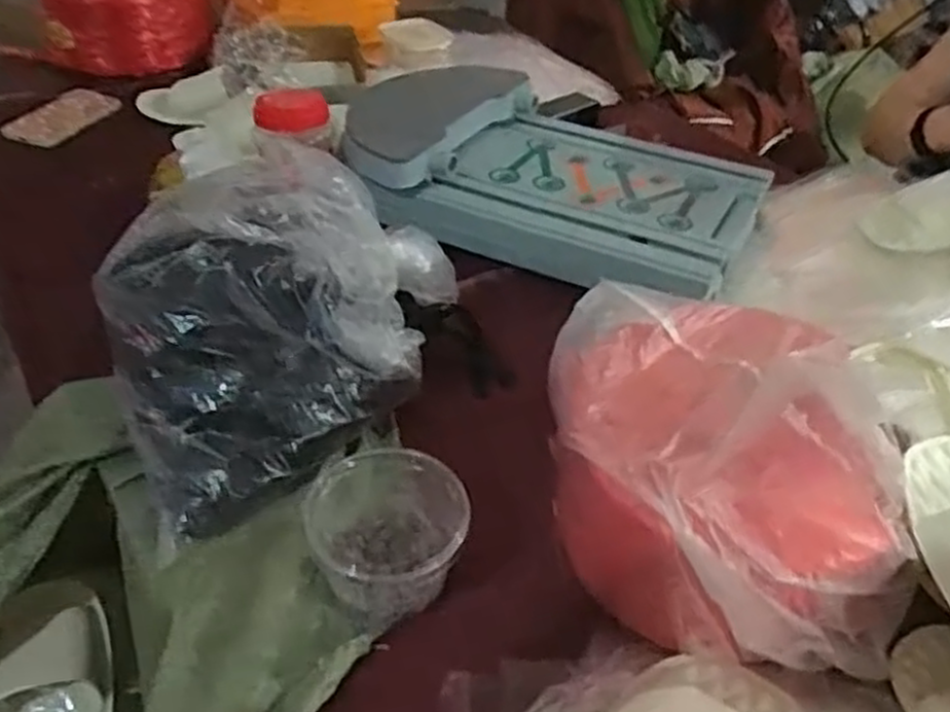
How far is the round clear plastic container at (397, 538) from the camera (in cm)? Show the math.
Edge pixels: (385, 447), (385, 629)
True span ~ 13.0 cm
Span in pixels = 629 - 447 = 182 px
Focal length ~ 800 px
Distance from the camera = focal length * true span / span in pixels = 800 * 13.0 / 182 = 57.1 cm
